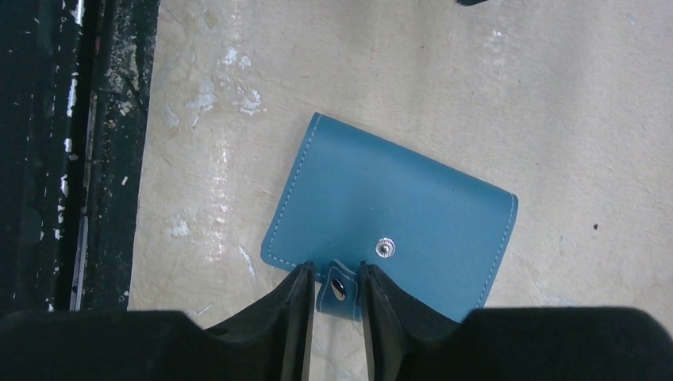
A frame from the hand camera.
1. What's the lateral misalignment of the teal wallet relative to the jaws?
19 mm to the right.
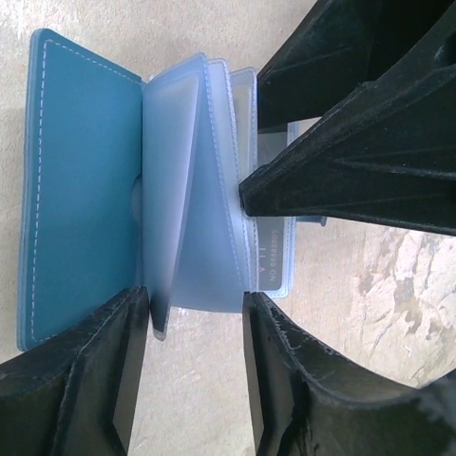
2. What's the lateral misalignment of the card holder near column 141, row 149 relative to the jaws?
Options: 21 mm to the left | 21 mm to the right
21 mm to the left
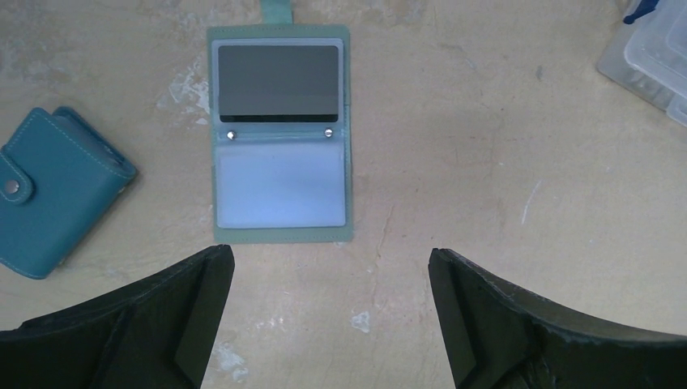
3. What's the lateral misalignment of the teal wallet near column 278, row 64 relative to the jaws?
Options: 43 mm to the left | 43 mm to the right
43 mm to the left
